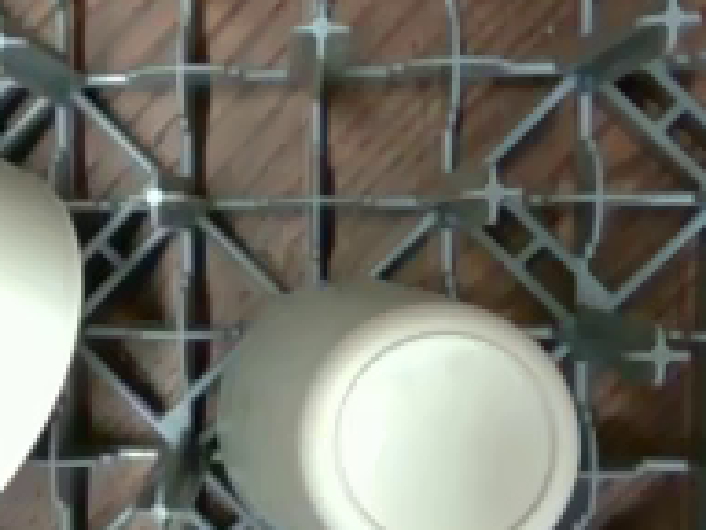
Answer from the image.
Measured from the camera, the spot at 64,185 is 358 mm away.
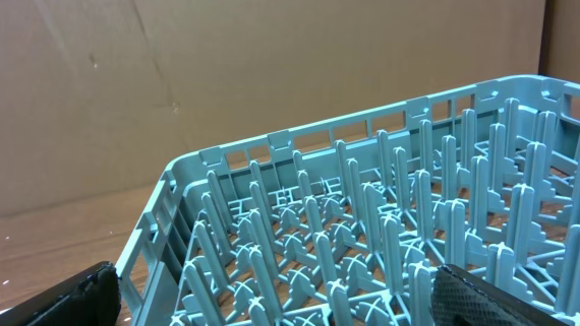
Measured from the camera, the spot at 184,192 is 433 mm away.
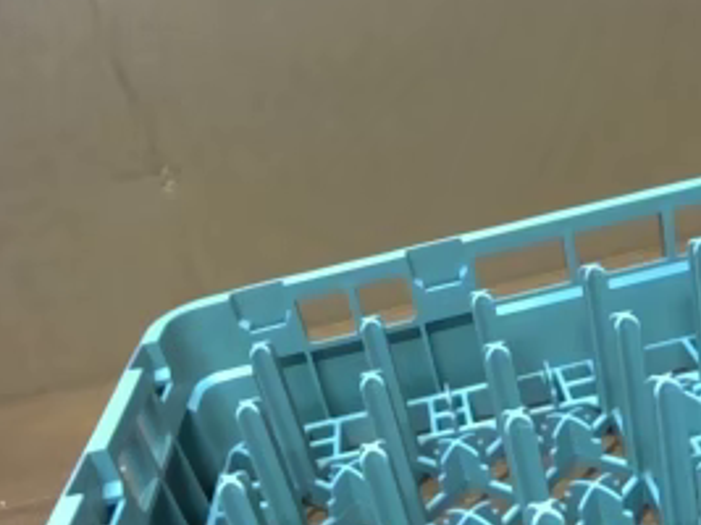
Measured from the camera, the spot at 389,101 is 576 mm away.
